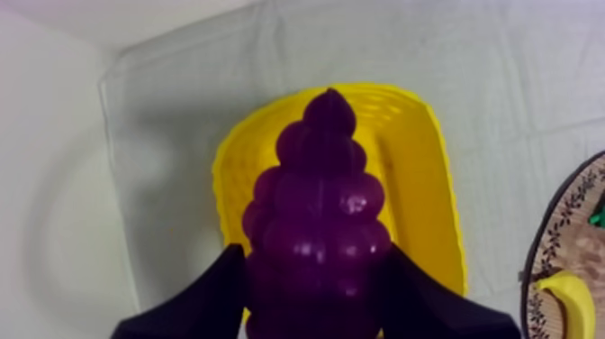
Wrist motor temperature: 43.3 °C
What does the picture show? A shiny purple bunch of grapes is held by dark gripper fingers above a yellow basket on a pale cloth, with part of a patterned plate at the right edge.
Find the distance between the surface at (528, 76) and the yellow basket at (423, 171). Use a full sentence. The surface at (528, 76) and the yellow basket at (423, 171) sit about 20.3cm from each other.
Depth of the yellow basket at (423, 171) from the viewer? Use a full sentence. In camera coordinates, the yellow basket at (423, 171) has a depth of 30.4cm.
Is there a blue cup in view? no, there isn't
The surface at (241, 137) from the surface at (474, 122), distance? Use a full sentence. The actual distance between the surface at (241, 137) and the surface at (474, 122) is close to 25.6cm.
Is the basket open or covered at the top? open at the top
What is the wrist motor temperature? The wrist motor temperature is 43.3 °C.
